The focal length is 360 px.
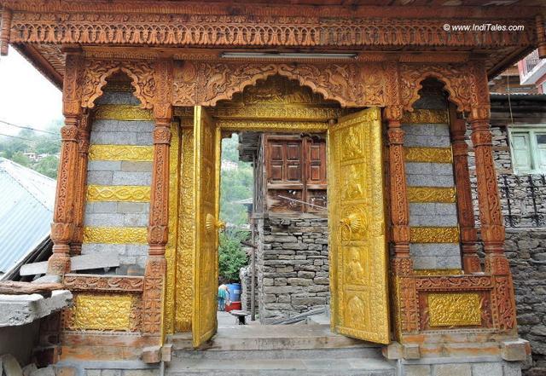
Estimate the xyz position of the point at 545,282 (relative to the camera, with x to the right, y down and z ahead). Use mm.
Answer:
(5113, 1777, 6746)

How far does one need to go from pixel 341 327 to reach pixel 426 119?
10.0 feet

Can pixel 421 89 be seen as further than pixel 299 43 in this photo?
Yes

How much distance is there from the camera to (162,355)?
385cm

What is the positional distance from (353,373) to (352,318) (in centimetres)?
65

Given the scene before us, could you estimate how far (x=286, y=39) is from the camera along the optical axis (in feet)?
13.5

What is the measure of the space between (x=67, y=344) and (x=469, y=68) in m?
5.73

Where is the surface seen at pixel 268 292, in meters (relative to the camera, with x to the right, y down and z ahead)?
(-0.13, 2.87, 9.85)

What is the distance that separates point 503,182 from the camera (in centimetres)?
820

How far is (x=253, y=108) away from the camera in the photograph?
4953 mm

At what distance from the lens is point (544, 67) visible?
12.0 meters

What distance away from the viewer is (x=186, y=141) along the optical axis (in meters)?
4.93

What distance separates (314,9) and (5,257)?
219 inches

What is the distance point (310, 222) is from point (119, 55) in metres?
7.18

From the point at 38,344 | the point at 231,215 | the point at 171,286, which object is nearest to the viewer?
the point at 38,344

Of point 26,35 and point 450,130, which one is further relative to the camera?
point 450,130

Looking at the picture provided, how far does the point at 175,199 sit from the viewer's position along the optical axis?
15.5 feet

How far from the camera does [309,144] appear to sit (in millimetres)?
11055

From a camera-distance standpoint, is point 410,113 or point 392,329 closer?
point 392,329

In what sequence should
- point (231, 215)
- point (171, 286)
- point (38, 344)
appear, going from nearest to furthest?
point (38, 344) < point (171, 286) < point (231, 215)

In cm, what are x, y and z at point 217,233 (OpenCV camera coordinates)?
(-73, 59, 471)

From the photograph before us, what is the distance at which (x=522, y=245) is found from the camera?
6.97 meters

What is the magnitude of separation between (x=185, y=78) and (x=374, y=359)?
4.07m
